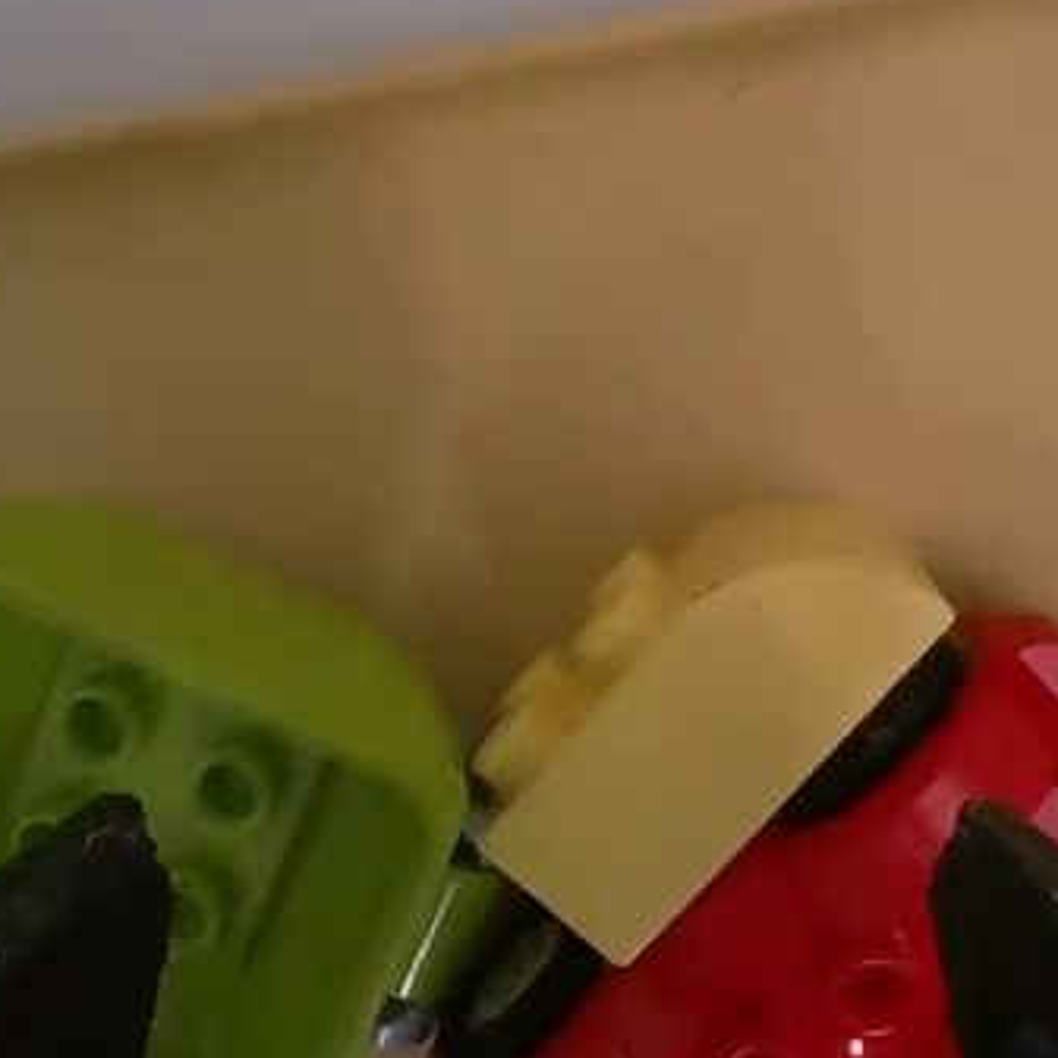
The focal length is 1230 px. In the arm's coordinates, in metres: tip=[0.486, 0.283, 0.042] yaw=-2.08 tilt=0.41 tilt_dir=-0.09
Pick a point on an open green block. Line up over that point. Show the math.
Open green block: pixel (357, 662)
Where the gripper would land: (590, 749)
Offset right in the picture ≈ -0.025 m
Offset up in the picture ≈ 0.006 m
Picture right, in the arm's axes = (cos(yaw), sin(yaw)) = (cos(-2.08), sin(-2.08)) = (-0.487, -0.873)
Picture up, in the arm's axes = (-sin(yaw), cos(yaw)) = (0.873, -0.487)
Move = offset right · picture right + offset up · picture up = -0.025 · (-0.487, -0.873) + 0.006 · (0.873, -0.487) = (0.017, 0.019) m
New position = tip + move = (0.486, 0.283) + (0.017, 0.019) = (0.503, 0.302) m
Length of the move = √(0.017² + 0.019²) = 0.025 m
Lined up to begin with (within 0.02 m)? 0.025 ≥ 0.02, so no
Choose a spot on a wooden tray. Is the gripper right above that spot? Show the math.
Wooden tray: pixel (291, 284)
Where the gripper would land: (590, 749)
Offset right in the picture ≈ -0.039 m
Offset up in the picture ≈ 0.046 m
Picture right, in the arm's axes = (cos(yaw), sin(yaw)) = (cos(-2.08), sin(-2.08)) = (-0.487, -0.873)
Picture up, in the arm's axes = (-sin(yaw), cos(yaw)) = (0.873, -0.487)
Move = offset right · picture right + offset up · picture up = -0.039 · (-0.487, -0.873) + 0.046 · (0.873, -0.487) = (0.059, 0.012) m
New position = tip + move = (0.486, 0.283) + (0.059, 0.012) = (0.545, 0.295) m
Length of the move = √(0.059² + 0.012²) = 0.060 m
Lined up (within 0.02 m)? 0.060 ≥ 0.02, so no
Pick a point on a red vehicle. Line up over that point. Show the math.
Red vehicle: pixel (826, 1012)
Where the gripper would land: (590, 749)
Offset right in the picture ≈ 0.023 m
Offset up in the picture ≈ -0.027 m
Picture right, in the arm's axes = (cos(yaw), sin(yaw)) = (cos(-2.08), sin(-2.08)) = (-0.487, -0.873)
Picture up, in the arm's axes = (-sin(yaw), cos(yaw)) = (0.873, -0.487)
Move = offset right · picture right + offset up · picture up = 0.023 · (-0.487, -0.873) + (-0.027) · (0.873, -0.487) = (-0.035, -0.007) m
New position = tip + move = (0.486, 0.283) + (-0.035, -0.007) = (0.451, 0.276) m
Length of the move = √((-0.035)² + (-0.007)²) = 0.036 m
Lined up to begin with (within 0.02 m)? 0.036 ≥ 0.02, so no
